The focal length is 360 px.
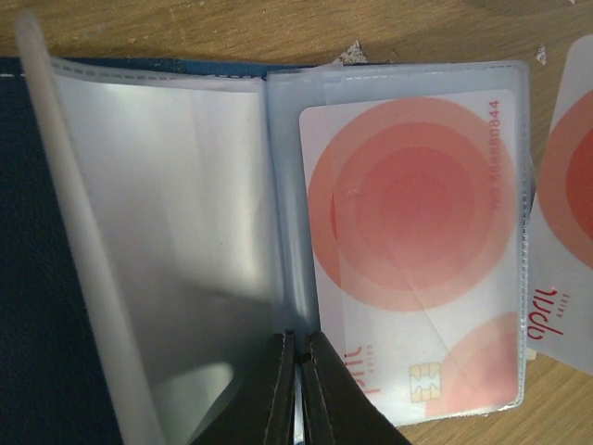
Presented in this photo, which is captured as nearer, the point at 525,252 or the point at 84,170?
the point at 84,170

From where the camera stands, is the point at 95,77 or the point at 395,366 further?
the point at 395,366

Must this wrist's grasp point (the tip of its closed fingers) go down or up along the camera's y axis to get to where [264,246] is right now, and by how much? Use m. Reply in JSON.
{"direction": "up", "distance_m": 0.029}

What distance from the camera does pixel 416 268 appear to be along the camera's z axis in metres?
0.093

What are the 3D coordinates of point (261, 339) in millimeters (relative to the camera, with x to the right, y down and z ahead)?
(-8, 29, 92)

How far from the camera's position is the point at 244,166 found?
0.085 metres

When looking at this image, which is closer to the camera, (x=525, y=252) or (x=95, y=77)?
(x=95, y=77)

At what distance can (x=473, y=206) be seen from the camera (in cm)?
9.2

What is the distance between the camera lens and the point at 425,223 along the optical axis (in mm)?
91

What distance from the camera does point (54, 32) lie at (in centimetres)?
7.2

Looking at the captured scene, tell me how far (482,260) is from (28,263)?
10.5 cm

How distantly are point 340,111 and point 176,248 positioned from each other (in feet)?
0.162

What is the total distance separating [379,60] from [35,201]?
9.1 centimetres

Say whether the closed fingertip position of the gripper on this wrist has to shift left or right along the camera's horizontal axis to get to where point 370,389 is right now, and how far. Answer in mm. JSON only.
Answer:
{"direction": "right", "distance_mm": 19}

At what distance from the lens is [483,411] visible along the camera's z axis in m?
0.102

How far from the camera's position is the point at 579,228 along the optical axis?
83mm

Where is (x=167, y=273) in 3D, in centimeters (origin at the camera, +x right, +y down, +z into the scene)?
(-2.9, 1.1, 8.2)

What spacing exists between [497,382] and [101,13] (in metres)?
0.133

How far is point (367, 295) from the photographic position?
92 mm

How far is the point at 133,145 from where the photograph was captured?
7.7 centimetres

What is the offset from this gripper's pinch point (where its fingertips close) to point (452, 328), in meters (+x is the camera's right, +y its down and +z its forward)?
(0.041, -0.007, 0.001)

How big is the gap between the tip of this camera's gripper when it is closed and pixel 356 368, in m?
0.016

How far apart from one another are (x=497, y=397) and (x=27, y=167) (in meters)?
0.128

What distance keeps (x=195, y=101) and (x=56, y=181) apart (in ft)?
0.109

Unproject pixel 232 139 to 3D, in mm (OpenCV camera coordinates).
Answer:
(-15, -20, 84)
